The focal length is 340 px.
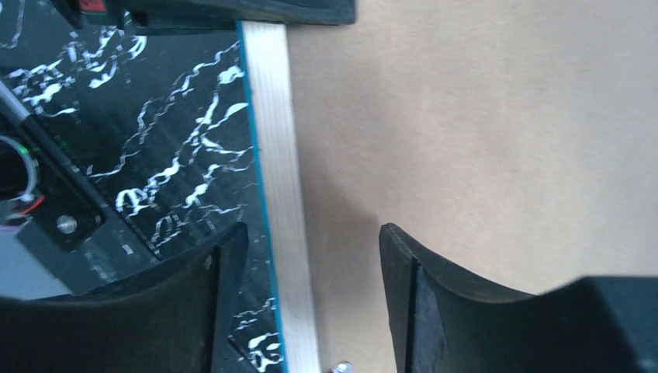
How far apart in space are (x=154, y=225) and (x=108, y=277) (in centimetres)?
9.3

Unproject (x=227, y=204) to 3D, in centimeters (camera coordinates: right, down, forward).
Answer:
(-9.9, 1.4, 32.5)

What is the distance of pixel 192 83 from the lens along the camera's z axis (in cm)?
30.0

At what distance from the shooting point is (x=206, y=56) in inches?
11.46

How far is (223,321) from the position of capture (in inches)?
4.54

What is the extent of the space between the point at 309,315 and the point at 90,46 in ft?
1.058

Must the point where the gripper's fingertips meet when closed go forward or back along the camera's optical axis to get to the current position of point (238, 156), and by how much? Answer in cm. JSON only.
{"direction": "forward", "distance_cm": 16.2}

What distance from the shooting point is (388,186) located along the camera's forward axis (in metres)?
0.154

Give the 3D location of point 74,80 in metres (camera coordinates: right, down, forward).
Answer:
(-0.242, -0.104, 0.316)

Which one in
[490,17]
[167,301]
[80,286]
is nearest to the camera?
[167,301]

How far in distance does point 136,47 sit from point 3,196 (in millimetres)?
189

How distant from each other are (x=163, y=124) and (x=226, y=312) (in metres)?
0.252

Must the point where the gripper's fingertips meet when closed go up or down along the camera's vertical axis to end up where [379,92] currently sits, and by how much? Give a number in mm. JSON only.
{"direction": "up", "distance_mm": 59}

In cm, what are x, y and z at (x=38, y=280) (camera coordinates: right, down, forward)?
(-34.0, 10.6, 38.8)

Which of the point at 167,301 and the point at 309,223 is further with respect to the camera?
the point at 309,223

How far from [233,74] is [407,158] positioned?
202 mm

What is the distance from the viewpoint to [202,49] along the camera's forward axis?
0.290 metres

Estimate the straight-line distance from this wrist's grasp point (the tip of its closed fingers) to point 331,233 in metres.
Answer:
0.011

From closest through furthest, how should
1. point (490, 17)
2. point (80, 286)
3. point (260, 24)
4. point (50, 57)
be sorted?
point (260, 24) < point (490, 17) < point (50, 57) < point (80, 286)

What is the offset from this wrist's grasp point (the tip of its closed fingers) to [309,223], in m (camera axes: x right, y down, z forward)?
(-0.001, -0.003, 0.001)

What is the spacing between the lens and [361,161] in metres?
0.149

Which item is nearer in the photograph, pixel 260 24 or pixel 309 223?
pixel 260 24

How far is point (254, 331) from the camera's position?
1.181 ft

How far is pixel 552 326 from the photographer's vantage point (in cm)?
4.2

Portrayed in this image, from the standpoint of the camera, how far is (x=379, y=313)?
0.565 feet

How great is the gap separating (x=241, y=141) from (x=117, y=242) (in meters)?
0.186

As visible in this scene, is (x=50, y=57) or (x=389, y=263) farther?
(x=50, y=57)
